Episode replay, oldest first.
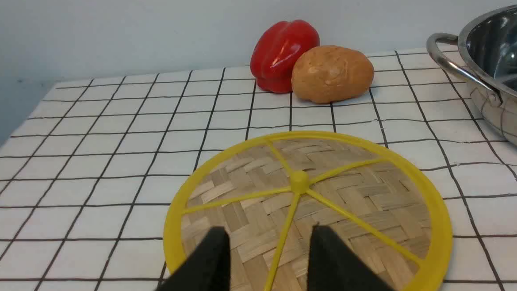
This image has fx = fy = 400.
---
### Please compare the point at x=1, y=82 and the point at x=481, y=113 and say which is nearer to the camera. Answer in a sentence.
Weighing the point at x=1, y=82 against the point at x=481, y=113 for camera distance, the nearer is the point at x=481, y=113.

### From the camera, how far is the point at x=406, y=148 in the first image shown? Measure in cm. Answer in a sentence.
The distance from the camera to the point at x=406, y=148 in the first image shown is 38.2 cm.

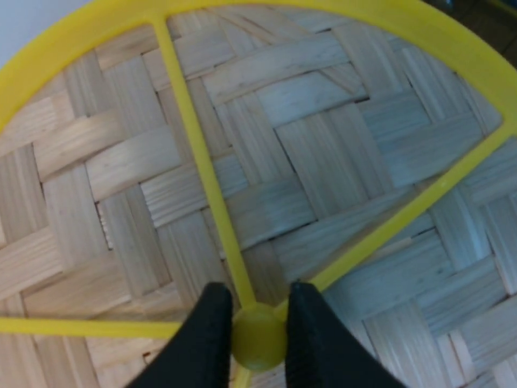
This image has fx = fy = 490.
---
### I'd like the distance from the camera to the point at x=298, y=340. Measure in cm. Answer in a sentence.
The camera's distance to the point at x=298, y=340 comes out to 9.8 cm.

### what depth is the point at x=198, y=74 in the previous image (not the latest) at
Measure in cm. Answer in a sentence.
The depth at the point at x=198, y=74 in the previous image (not the latest) is 55.1 cm.

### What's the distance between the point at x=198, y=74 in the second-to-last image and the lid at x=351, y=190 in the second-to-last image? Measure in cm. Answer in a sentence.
The lid at x=351, y=190 in the second-to-last image lies at a distance from the point at x=198, y=74 in the second-to-last image of about 32.1 cm.

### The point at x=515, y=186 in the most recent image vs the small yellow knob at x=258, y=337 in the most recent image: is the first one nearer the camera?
Nope

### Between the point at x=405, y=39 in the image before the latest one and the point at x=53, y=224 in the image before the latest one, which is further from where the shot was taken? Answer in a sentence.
Of the two, the point at x=53, y=224 in the image before the latest one and the point at x=405, y=39 in the image before the latest one, the farther is the point at x=405, y=39 in the image before the latest one.

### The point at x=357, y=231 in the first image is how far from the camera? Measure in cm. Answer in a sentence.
From the lens, the point at x=357, y=231 in the first image is about 27.4 cm away.

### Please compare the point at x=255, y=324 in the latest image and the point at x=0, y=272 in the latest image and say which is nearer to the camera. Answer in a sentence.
Depth-wise, of the point at x=255, y=324 in the latest image and the point at x=0, y=272 in the latest image, the nearer is the point at x=255, y=324 in the latest image.

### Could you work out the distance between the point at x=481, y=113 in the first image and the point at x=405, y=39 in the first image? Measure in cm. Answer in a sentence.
Going straight from the point at x=481, y=113 in the first image to the point at x=405, y=39 in the first image covers 19.3 cm.

